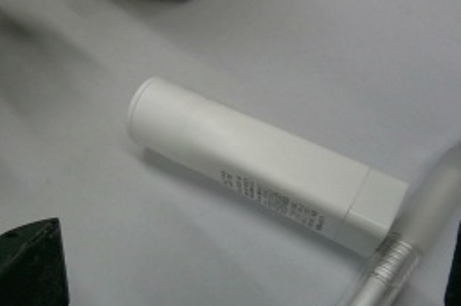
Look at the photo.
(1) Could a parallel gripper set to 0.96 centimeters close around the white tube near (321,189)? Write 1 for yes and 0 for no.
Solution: 0
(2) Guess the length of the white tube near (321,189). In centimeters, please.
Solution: About 8.5 centimeters
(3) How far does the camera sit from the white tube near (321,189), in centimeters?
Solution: About 10.8 centimeters
